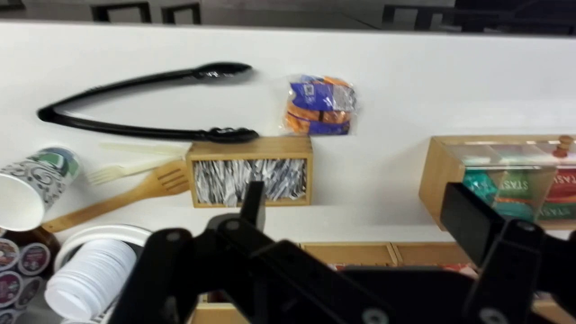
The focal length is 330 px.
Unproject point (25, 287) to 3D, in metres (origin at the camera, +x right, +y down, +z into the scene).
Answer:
(-0.436, 0.205, 0.544)

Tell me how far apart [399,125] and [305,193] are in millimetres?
174

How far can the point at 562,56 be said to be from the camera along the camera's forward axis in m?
0.449

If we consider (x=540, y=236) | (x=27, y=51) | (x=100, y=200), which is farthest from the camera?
(x=100, y=200)

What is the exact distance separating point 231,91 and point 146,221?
284 mm

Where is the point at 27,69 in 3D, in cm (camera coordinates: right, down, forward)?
(-36.0, -12.9, 45.3)

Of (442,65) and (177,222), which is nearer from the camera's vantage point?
(442,65)

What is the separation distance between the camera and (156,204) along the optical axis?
55.9cm

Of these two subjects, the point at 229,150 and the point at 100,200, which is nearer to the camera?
the point at 229,150

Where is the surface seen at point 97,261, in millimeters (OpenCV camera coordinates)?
(-316, 160, 541)

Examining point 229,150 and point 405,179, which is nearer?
point 229,150

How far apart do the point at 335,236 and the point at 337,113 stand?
0.243 meters

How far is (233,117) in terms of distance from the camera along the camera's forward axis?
48.7 centimetres

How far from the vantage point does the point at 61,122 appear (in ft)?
1.549

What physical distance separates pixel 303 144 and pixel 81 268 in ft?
1.323

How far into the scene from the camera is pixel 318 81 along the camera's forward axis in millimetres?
454

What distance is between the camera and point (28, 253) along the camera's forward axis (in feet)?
1.790

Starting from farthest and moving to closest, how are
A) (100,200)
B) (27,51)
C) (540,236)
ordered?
(100,200) → (27,51) → (540,236)

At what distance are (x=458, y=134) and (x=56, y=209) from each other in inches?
26.15

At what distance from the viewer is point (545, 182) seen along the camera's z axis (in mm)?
451

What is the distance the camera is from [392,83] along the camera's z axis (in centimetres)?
46.5

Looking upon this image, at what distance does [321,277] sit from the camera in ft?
0.277

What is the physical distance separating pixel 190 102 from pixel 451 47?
0.368m
